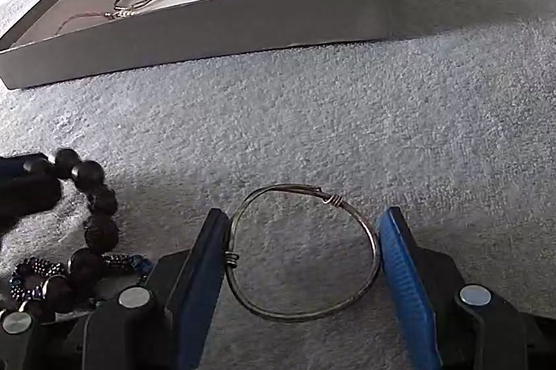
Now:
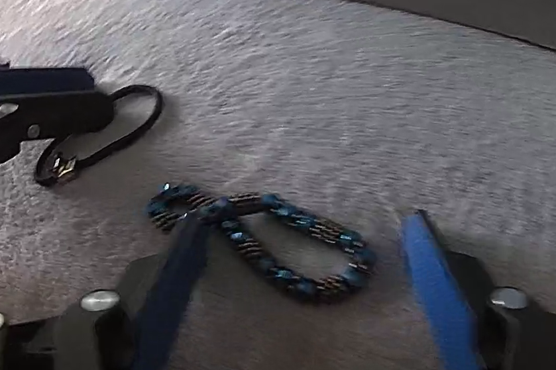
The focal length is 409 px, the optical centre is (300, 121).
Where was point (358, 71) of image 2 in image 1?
[150, 125]
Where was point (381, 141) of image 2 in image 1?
[162, 177]
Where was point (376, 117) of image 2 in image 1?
[160, 159]
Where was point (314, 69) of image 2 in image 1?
[118, 135]
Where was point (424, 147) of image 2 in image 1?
[196, 171]
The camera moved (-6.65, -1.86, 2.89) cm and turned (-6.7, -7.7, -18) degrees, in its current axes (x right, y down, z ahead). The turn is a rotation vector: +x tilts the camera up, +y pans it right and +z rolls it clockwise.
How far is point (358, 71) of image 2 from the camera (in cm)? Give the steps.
Match in image 1: (150, 125)
Lens distortion: too large to triangulate
Estimated depth: about 17.0 cm
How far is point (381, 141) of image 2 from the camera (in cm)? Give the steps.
Match in image 1: (162, 177)
Lens distortion: too large to triangulate
Estimated depth: about 14.4 cm
